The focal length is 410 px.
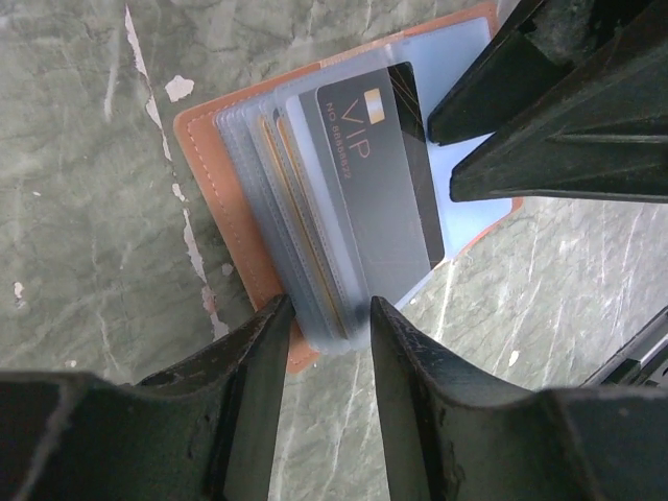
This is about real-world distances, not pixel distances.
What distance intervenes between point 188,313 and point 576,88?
0.14 m

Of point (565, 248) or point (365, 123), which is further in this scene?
point (565, 248)

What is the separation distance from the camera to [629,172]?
5.35 inches

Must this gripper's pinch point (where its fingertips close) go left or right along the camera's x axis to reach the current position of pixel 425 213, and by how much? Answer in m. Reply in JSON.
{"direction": "right", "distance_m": 0.037}

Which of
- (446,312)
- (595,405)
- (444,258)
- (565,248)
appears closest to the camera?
(595,405)

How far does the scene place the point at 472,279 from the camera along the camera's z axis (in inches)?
8.75

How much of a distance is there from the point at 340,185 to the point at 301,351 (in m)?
0.07

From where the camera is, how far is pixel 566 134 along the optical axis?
0.12 meters

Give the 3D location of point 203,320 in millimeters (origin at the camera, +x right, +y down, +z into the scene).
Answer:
(-45, 24, 142)

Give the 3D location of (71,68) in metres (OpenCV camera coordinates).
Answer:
(-0.070, -0.050, 0.108)

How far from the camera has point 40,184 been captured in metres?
0.11

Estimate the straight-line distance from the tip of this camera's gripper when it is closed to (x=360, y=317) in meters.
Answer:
0.01

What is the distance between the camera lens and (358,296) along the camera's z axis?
0.486ft

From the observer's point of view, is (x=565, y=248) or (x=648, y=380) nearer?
(x=565, y=248)

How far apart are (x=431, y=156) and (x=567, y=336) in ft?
0.69

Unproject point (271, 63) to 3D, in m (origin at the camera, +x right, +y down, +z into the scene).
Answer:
(-0.021, -0.065, 0.139)

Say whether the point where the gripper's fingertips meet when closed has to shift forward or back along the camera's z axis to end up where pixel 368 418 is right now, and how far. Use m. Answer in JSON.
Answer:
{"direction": "forward", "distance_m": 0.048}

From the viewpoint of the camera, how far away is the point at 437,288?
20.8cm

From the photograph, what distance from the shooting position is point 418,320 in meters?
0.20

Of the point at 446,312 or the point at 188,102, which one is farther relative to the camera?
the point at 446,312

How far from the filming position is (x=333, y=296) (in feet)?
0.47

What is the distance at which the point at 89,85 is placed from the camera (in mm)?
111

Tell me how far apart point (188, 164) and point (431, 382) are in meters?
0.10

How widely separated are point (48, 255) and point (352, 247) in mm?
91

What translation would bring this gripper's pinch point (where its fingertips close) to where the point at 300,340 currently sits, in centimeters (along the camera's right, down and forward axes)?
(-1.4, 1.6, 1.4)

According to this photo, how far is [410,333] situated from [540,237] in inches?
7.37

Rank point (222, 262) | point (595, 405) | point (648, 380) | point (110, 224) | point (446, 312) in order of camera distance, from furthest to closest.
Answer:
point (648, 380)
point (446, 312)
point (222, 262)
point (110, 224)
point (595, 405)
